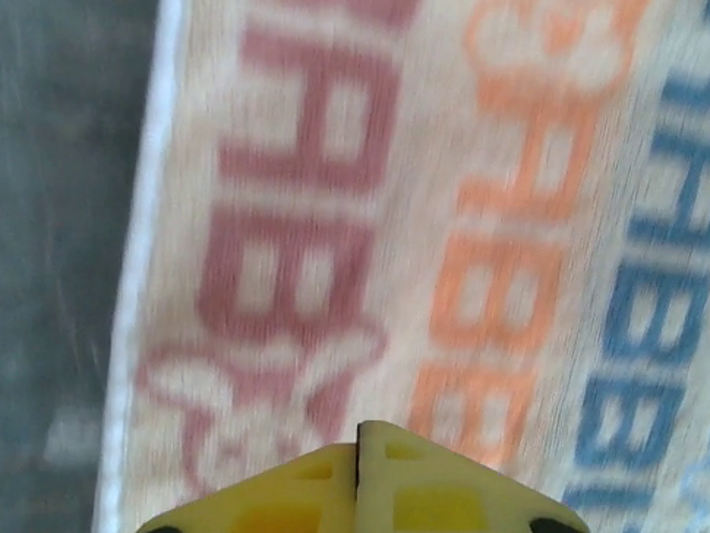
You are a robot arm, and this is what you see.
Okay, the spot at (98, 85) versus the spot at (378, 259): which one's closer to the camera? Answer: spot at (98, 85)
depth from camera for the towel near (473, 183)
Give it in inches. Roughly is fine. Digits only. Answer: 6
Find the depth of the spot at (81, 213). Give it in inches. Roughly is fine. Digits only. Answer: 5
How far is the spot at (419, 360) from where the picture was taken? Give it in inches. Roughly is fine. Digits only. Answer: 6
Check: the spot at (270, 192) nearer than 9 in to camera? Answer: Yes.
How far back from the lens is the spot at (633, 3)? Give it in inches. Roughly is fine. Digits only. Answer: 6
